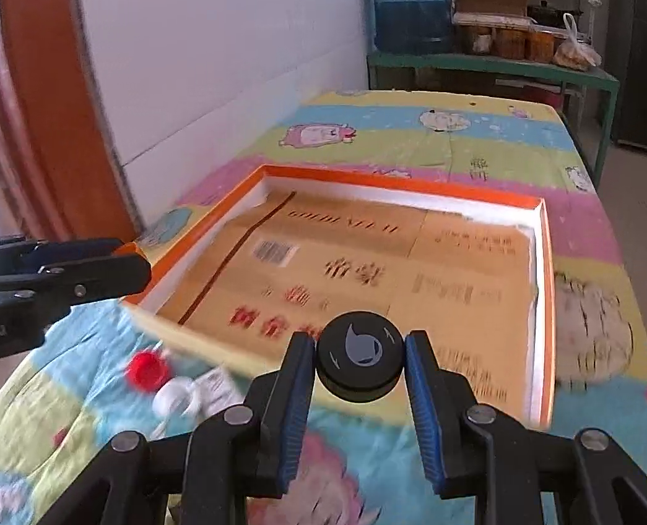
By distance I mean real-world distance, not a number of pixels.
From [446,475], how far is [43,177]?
0.39m

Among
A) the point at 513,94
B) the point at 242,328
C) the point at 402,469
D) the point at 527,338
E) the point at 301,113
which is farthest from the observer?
the point at 513,94

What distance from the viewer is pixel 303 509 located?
0.17 metres

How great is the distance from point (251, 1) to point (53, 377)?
1.905ft

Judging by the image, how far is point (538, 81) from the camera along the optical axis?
1.57 metres

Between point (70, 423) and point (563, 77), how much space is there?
4.190 feet

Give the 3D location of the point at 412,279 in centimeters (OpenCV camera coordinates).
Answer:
(6.8, 1.3, 28.6)

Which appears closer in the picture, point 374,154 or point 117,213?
point 117,213

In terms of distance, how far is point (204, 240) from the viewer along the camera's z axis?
0.35 m

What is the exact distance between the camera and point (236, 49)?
50.2cm

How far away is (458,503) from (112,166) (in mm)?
422

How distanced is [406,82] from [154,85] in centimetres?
144.6

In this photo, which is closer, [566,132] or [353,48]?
[566,132]

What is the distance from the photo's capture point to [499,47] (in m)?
0.95

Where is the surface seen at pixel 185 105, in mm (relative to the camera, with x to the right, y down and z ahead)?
(-182, -198, 438)

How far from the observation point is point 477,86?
159.1 cm

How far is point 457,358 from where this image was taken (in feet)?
0.75

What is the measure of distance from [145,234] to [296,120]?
35.0cm

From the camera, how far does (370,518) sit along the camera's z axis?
163 millimetres

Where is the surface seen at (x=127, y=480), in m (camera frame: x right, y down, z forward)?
(-0.037, 0.040, 0.055)

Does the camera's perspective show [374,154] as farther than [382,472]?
Yes

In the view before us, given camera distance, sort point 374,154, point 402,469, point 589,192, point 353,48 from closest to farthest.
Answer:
point 402,469 < point 589,192 < point 374,154 < point 353,48

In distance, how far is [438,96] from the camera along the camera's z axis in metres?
0.68
